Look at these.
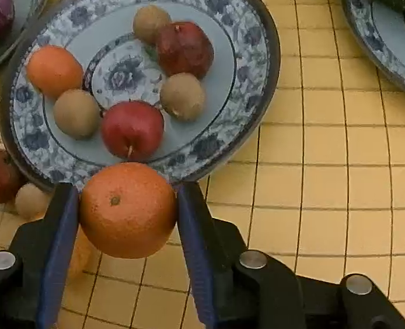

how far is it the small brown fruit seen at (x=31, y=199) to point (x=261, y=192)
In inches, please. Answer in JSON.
{"estimate_in": 4.6}

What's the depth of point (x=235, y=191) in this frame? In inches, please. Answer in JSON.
{"estimate_in": 7.1}

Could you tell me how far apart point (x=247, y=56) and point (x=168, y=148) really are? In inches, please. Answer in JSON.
{"estimate_in": 2.7}

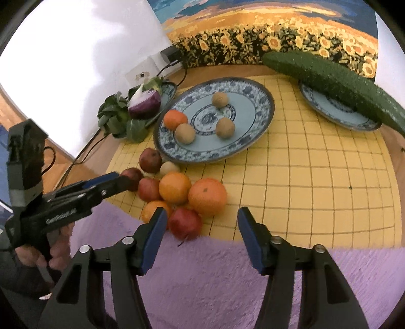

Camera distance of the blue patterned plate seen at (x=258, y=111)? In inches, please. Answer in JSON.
{"estimate_in": 7.3}

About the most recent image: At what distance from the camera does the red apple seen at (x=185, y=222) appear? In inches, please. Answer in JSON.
{"estimate_in": 5.0}

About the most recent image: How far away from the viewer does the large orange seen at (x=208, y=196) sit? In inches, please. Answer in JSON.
{"estimate_in": 5.0}

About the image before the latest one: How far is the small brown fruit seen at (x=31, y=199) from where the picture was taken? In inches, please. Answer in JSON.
{"estimate_in": 6.7}

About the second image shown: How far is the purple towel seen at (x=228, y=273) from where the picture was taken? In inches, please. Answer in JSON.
{"estimate_in": 4.2}

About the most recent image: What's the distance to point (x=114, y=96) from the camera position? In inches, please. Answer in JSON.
{"estimate_in": 9.5}

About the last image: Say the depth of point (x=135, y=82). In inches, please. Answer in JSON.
{"estimate_in": 14.8}

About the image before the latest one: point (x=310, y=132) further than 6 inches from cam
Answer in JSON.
{"estimate": true}

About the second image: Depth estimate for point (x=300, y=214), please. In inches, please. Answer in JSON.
{"estimate_in": 4.6}

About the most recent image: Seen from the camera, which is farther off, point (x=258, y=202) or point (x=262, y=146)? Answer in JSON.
{"estimate": "point (x=262, y=146)"}

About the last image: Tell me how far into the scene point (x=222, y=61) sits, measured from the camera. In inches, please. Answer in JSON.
{"estimate_in": 12.5}

